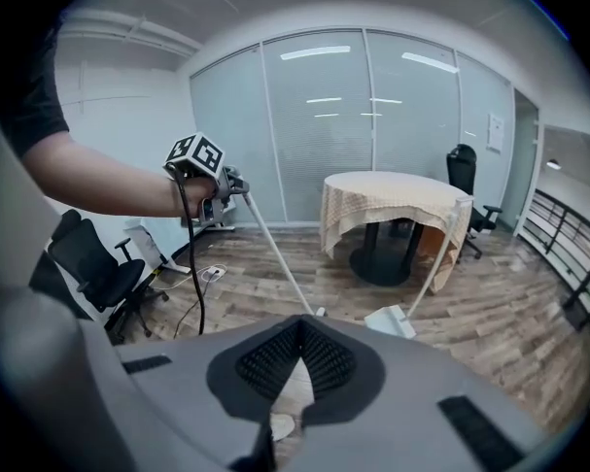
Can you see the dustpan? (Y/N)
Y
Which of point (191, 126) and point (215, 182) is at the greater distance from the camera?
point (191, 126)
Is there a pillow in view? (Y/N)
N
